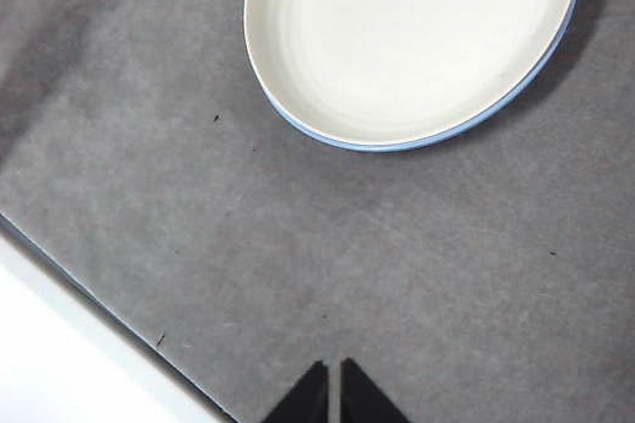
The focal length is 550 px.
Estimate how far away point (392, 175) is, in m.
0.337
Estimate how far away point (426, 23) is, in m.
0.347
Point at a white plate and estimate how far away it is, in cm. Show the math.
Location: (383, 52)
Edges: (248, 52), (552, 52)
Apparent size = 552 - 248 = 304 px
Physical size ≈ 18.9 cm
Depth = focal length * physical size / apparent size = 550 * 18.9 / 304 = 34.2 cm
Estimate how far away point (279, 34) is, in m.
0.383
